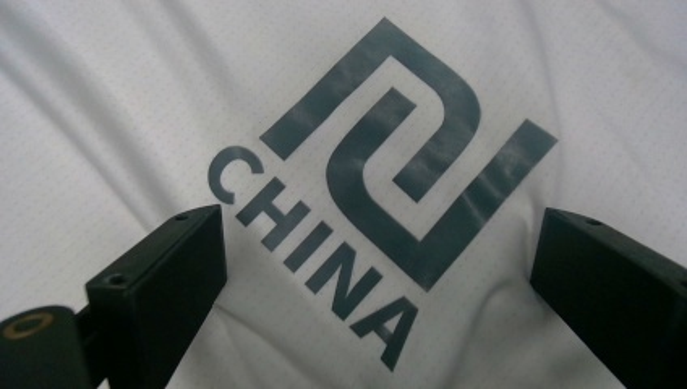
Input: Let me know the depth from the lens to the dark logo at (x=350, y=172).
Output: From the viewpoint of this photo, the dark logo at (x=350, y=172) is 0.128 m away.
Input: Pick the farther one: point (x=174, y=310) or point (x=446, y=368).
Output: Of point (x=174, y=310) and point (x=446, y=368), the more remote from the camera is point (x=446, y=368).
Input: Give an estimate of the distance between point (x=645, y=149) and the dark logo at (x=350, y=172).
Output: The Euclidean distance from point (x=645, y=149) to the dark logo at (x=350, y=172) measures 0.109 m.
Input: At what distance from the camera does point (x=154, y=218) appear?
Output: The photo places point (x=154, y=218) at a depth of 0.117 m.
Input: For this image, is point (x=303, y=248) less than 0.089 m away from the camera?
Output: no
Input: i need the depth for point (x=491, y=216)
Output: The distance between the camera and point (x=491, y=216) comes out to 0.119 m.
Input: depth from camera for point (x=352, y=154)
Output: Seen from the camera, point (x=352, y=154) lies at a depth of 0.130 m.
